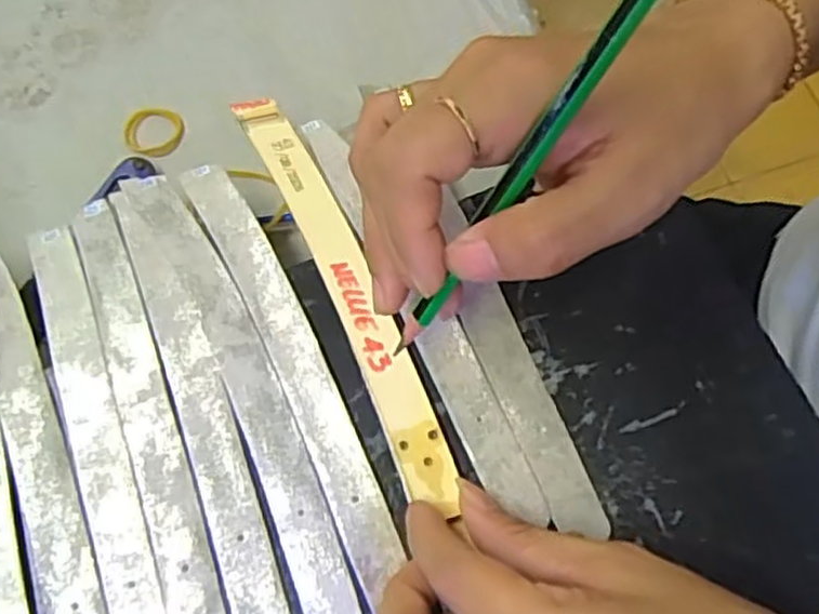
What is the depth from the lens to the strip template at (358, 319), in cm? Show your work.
Edges: (260, 98), (450, 517)
Real span across the line of sight ≈ 17.4 cm
Span in pixels = sqrt((450 - 260)^2 + (517 - 98)^2) = 460 px
Focal length ≈ 800 px
Distance from the camera = focal length * real span / span in pixels = 800 * 17.4 / 460 = 30.3 cm
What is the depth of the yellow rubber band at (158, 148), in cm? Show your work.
Edges: (123, 132), (185, 132)
Real span across the line of sight ≈ 2.9 cm
Span in pixels = 185 - 123 = 62 px
Distance from the camera = focal length * real span / span in pixels = 800 * 2.9 / 62 = 37.4 cm
